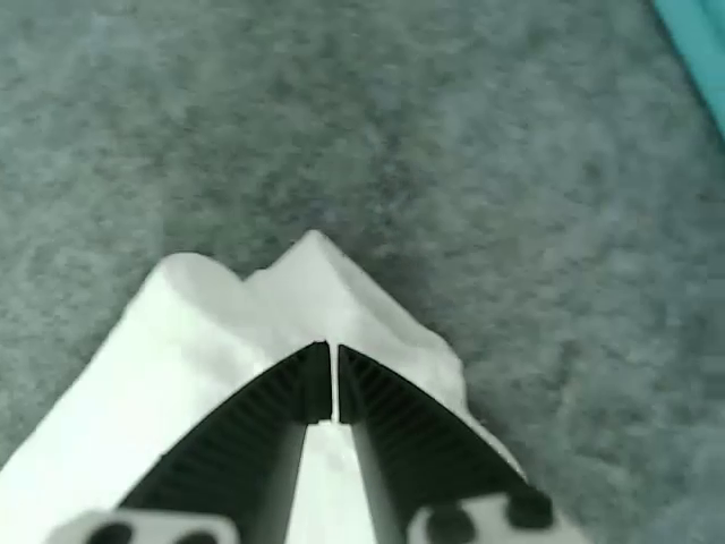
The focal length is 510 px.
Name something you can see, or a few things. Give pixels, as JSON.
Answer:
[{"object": "white shirt", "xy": [205, 329]}]

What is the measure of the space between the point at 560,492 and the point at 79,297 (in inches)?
6.40

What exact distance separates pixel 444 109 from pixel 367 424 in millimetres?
94

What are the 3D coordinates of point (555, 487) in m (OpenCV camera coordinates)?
(0.061, 0.068, 0.161)

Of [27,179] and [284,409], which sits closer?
[284,409]

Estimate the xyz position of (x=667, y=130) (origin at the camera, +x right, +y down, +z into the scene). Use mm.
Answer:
(89, -41, 148)

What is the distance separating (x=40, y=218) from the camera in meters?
0.16

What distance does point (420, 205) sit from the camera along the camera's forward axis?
0.15 m

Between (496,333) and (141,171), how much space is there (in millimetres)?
119

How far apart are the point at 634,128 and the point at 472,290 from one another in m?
0.07

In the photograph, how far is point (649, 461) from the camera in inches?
6.26

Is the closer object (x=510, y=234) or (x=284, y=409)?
(x=284, y=409)

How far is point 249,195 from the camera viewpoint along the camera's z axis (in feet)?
0.51

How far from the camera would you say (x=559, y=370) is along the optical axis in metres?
0.16

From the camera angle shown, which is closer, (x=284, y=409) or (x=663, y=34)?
(x=284, y=409)

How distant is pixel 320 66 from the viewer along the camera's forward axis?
0.15 metres

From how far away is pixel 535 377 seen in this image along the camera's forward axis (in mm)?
158

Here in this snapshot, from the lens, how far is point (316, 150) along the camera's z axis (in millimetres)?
153
